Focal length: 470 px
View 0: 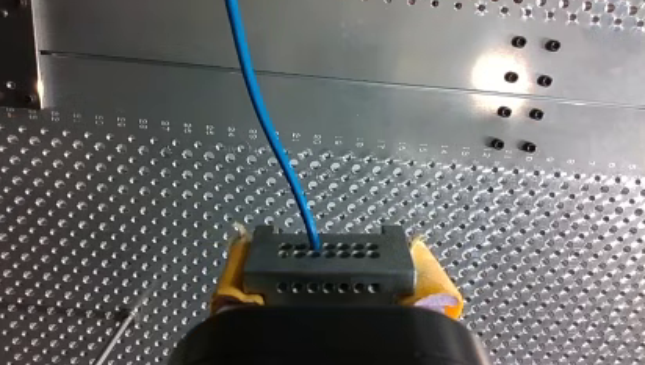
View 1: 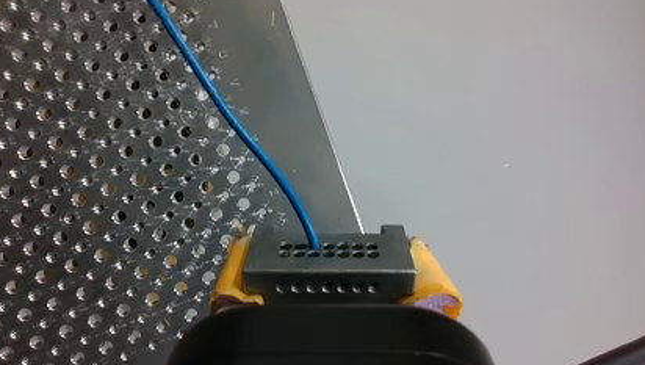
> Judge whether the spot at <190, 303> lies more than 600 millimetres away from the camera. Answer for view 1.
No
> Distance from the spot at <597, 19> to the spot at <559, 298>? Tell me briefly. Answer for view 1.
They're about 225 millimetres apart.
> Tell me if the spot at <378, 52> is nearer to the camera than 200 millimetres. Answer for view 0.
No
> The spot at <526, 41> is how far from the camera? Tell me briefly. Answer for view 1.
Depth: 365 millimetres.
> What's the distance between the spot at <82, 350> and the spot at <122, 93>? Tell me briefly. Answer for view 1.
Estimated: 174 millimetres.
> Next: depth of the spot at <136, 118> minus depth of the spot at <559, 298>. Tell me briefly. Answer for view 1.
Around -77 millimetres, I think.
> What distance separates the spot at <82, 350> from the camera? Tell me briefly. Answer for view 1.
That's 316 millimetres.
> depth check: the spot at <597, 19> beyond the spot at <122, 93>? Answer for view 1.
Yes
